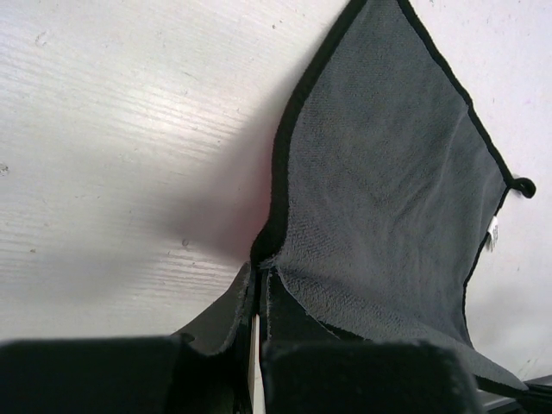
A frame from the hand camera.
Q: I'd like the distance from the camera to the spot at column 274, row 64. I need it in cm. Return JSON.
A: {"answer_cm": 21}
Q: What's the camera's distance to the spot at column 170, row 310? I need it in cm. Return JSON.
A: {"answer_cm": 20}
Q: Please tell me whether the spot at column 257, row 128 or the spot at column 453, row 244 is farther from the camera. Return JSON.
A: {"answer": "spot at column 453, row 244"}
Q: Estimate how far from the lens the spot at column 279, row 259 is. I need it in cm. Return JSON.
A: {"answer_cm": 21}
Q: depth from camera for the spot at column 254, row 137
I need it in cm. Return JSON.
A: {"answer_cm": 21}
Q: Kindly provide the distance between the spot at column 257, row 128 and the spot at column 170, row 310. I need it in cm. Return JSON.
A: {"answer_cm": 12}
